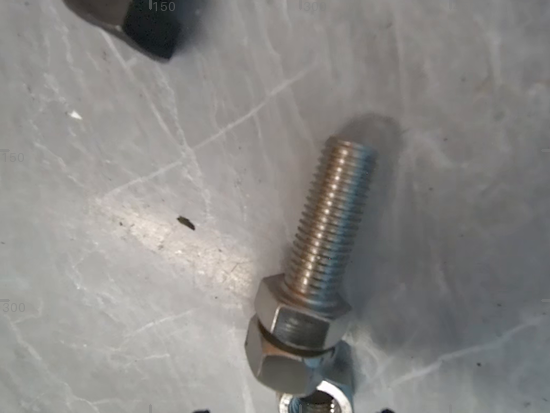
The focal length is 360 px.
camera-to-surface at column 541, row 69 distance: 0.087 m
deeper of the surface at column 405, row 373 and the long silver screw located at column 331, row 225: The surface at column 405, row 373
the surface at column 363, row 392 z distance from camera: 0.117 m
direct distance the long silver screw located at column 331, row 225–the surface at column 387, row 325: 0.043 m
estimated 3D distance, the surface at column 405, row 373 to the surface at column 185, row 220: 0.085 m
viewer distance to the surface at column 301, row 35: 0.095 m
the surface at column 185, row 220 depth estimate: 0.112 m
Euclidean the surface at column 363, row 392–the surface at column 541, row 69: 0.102 m
